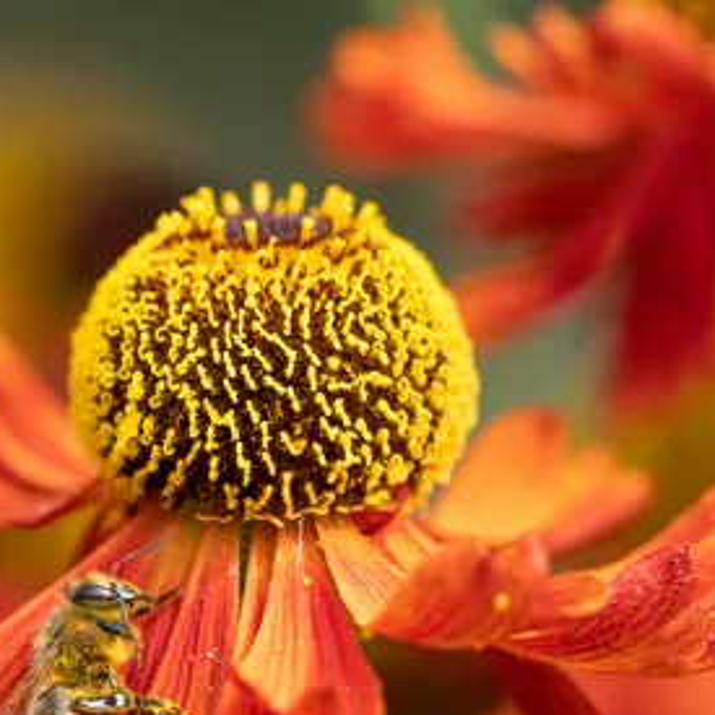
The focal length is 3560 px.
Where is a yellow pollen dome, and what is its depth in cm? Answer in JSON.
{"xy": [274, 362], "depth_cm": 18.3}
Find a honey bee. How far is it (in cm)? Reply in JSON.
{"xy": [84, 695], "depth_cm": 17.2}
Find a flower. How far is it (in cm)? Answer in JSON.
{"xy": [263, 552], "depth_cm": 18.2}
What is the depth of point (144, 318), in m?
0.18
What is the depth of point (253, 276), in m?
0.18
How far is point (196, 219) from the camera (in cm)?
18.7
